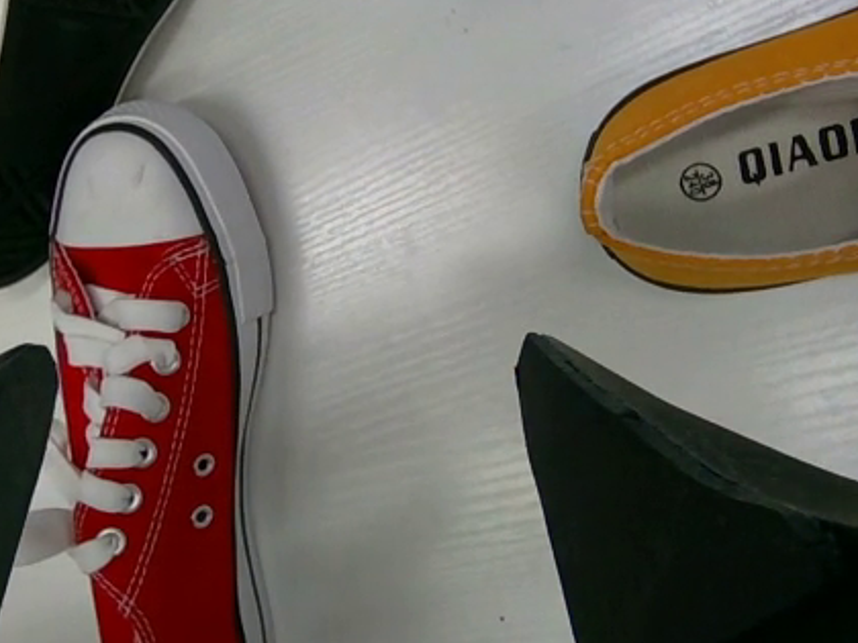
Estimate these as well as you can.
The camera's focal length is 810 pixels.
Which of the red shoe at pixel 160,266 and the orange shoe at pixel 795,158 is closer to the fingertips of the robot arm? Answer in JSON.
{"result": "red shoe"}
